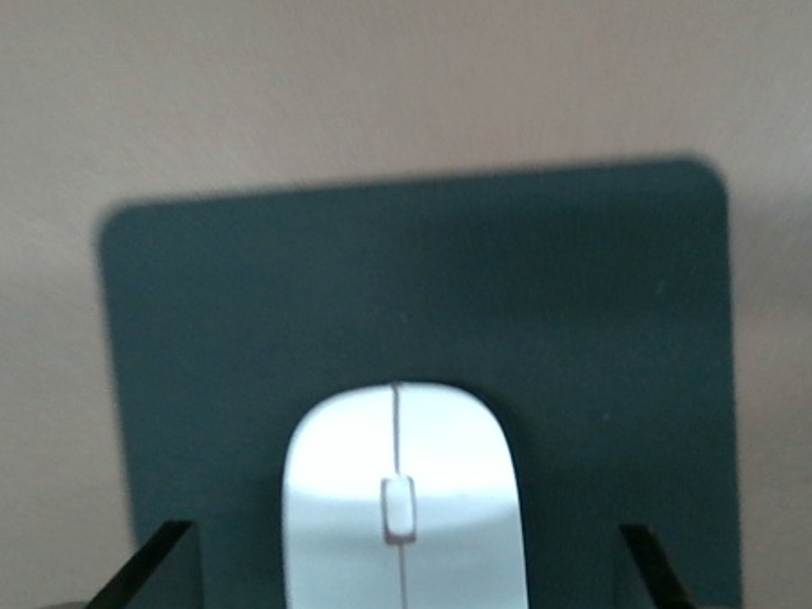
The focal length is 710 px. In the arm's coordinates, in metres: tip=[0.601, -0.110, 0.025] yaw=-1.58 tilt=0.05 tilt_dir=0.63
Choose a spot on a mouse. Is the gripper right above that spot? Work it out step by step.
Mouse: pixel (406, 604)
Going straight down, the gripper lands at: (407, 565)
Offset right in the image ≈ 0.000 m
Offset up in the image ≈ -0.009 m
Image right, in the arm's axes = (cos(yaw), sin(yaw)) = (cos(-1.58), sin(-1.58)) = (-0.009, -1.000)
Image up, in the arm's axes = (-sin(yaw), cos(yaw)) = (1.000, -0.009)
Move = offset right × image right + offset up × image up = 0.000 × (-0.009, -1.000) + (-0.009) × (1.000, -0.009) = (-0.009, 0.000) m
Goal = tip + move = (0.601, -0.110) + (-0.009, 0.000) = (0.592, -0.110) m
Distance to move = √((-0.009)² + 0.000²) = 0.009 m
Lined up (within 0.02 m)? 0.009 < 0.02, so yes
